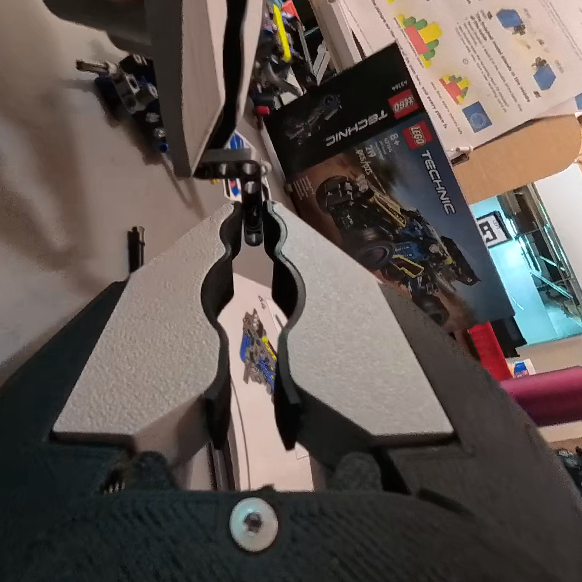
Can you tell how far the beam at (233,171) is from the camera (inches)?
approximately 5.1in
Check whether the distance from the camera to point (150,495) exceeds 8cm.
no
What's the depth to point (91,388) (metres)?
approximately 0.069m
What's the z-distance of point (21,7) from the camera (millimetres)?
approximately 145mm
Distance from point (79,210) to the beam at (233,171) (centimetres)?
approximately 6.4cm
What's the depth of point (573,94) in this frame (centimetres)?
approximately 47.6cm
